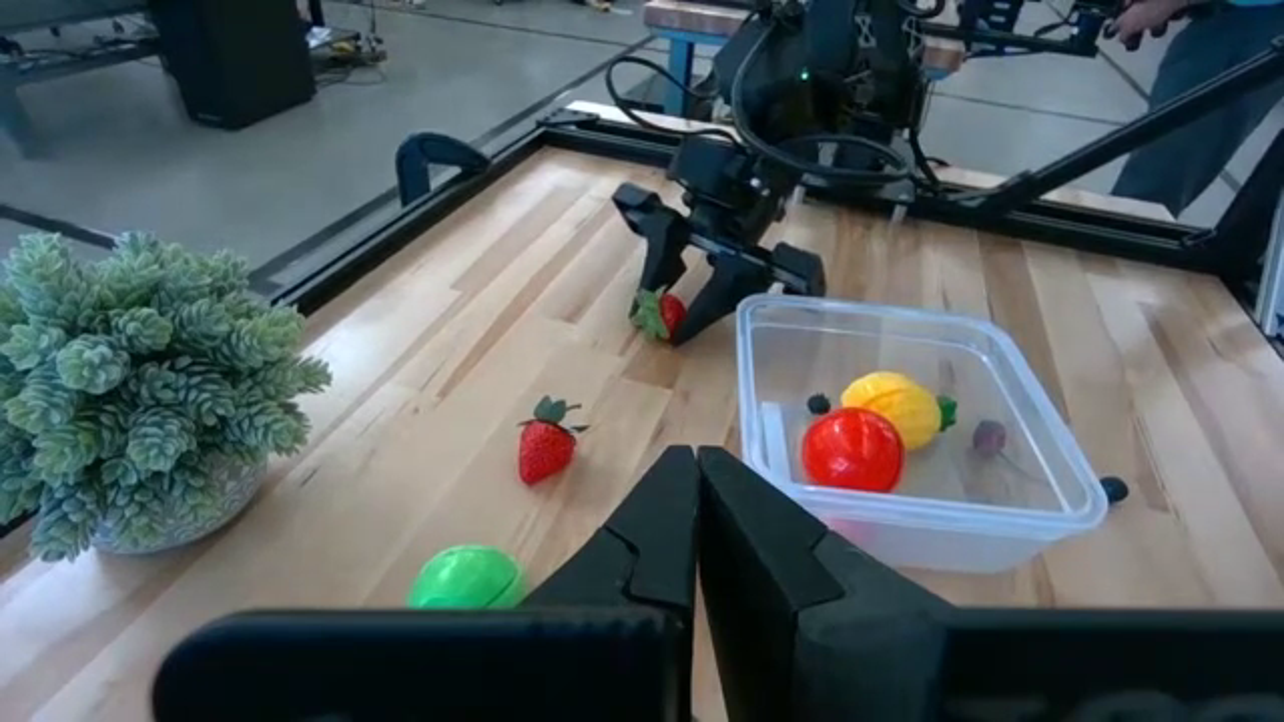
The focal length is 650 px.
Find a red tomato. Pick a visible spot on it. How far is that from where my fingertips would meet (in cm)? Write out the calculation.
Where the fingertips would meet: at (707, 480), depth ~ 11.0 cm
Red tomato: at (853, 450), depth ~ 34.5 cm
Forward = object depth - fingertip depth = 34.5 - 11.0 = 23.5 cm
Right of the fingertips ~ 10.0 cm
Down from the fingertips ~ 2.5 cm
Straight-line distance = sqrt(forward**2 + right**2 + down**2) = sqrt(23.5**2 + 10.0**2 + 2.5**2) = 25.7 cm
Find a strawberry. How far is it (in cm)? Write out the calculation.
Pixel: (546, 450)
Edges: (526, 483), (565, 404)
Apparent size = sqrt((565 - 526)**2 + (483 - 404)**2) = 88 px
True size ~ 5.3 cm
Distance from the camera = focal length * true size / apparent size = 650 * 5.3 / 88 = 39.1 cm
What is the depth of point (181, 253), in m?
0.292
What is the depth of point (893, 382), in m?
0.390
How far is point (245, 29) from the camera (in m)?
3.005
